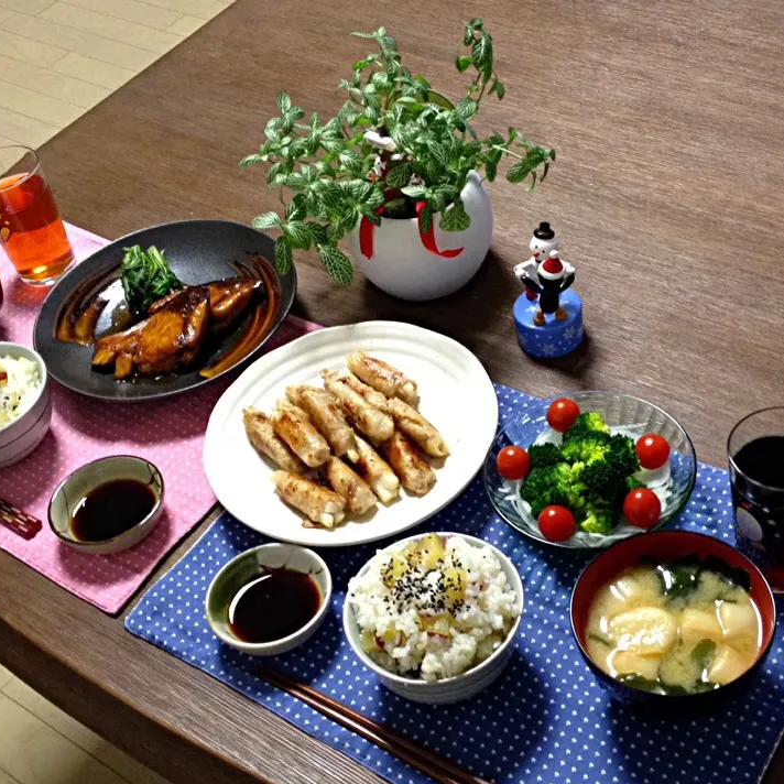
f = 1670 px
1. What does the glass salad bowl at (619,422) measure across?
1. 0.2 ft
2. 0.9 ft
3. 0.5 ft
3. 0.5 ft
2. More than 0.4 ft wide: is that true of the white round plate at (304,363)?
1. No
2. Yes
2. Yes
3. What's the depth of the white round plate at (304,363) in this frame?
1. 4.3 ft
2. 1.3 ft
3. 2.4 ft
1. 4.3 ft
